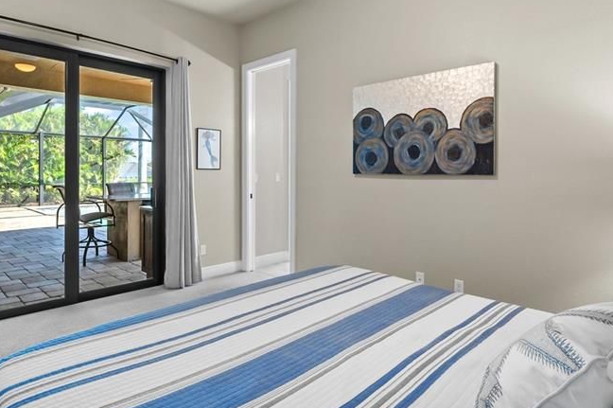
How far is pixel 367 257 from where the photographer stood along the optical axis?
11.4 feet

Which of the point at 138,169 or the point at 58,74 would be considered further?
the point at 138,169

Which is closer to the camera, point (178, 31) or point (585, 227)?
point (585, 227)

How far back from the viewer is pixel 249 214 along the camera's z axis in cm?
463

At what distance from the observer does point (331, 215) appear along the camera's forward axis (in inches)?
148

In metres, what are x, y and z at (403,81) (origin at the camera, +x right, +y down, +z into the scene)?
(0.78, -0.99, 3.09)

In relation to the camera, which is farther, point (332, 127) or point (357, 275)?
point (332, 127)

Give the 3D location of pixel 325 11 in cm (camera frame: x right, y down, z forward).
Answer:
(18, -185, 362)

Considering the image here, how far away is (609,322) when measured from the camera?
0.90 m

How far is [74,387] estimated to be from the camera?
1051 millimetres

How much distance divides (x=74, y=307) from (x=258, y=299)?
2.51 metres

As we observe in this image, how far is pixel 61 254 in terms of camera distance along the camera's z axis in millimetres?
3497

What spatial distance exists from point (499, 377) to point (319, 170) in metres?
3.02

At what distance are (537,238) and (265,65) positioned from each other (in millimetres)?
3138

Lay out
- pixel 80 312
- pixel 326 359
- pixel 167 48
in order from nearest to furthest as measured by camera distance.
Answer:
pixel 326 359 → pixel 80 312 → pixel 167 48

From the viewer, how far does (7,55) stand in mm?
3073

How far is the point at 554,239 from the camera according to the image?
251cm

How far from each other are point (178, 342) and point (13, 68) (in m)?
3.12

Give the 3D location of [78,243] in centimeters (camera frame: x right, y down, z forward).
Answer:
(-207, 35, 352)

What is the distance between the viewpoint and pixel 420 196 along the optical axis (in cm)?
310

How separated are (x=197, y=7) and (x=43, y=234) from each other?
2674 millimetres

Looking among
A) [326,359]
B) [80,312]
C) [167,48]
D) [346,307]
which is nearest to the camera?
[326,359]

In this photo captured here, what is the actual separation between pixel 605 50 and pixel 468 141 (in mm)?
910
